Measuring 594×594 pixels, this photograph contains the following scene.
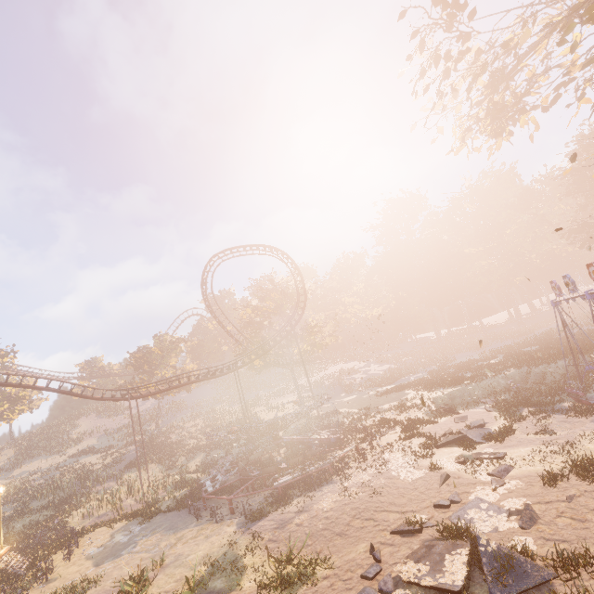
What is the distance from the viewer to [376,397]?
37125 millimetres

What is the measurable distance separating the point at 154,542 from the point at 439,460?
16.0 metres

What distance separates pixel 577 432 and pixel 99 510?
33.9 metres

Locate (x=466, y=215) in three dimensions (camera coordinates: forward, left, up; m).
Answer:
(70.38, -40.14, 19.24)

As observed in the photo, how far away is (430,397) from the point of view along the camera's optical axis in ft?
91.2

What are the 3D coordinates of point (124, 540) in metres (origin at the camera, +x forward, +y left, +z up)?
(17.98, 10.43, -14.75)

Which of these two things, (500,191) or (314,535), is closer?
(314,535)

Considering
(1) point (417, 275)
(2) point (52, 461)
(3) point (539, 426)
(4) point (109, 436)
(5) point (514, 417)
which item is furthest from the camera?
(1) point (417, 275)

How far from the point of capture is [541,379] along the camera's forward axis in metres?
25.2

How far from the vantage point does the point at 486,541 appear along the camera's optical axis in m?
8.54

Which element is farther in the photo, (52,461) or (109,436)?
(109,436)

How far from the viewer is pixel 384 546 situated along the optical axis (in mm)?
10461

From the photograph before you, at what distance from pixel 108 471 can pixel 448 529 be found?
135ft

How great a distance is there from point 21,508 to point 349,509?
3671 centimetres

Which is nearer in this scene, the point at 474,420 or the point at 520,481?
the point at 520,481

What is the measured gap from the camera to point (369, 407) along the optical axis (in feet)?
110

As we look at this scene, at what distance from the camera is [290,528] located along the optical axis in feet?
42.8

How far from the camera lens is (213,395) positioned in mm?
64938

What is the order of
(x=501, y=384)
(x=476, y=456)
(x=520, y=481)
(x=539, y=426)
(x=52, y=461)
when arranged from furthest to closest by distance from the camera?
1. (x=52, y=461)
2. (x=501, y=384)
3. (x=539, y=426)
4. (x=476, y=456)
5. (x=520, y=481)

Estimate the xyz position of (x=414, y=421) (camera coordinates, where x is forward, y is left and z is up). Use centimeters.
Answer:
(2355, -931, -990)

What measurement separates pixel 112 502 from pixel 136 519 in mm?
7441

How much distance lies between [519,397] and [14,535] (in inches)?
1657

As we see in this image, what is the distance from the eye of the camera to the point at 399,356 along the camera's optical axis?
209 feet
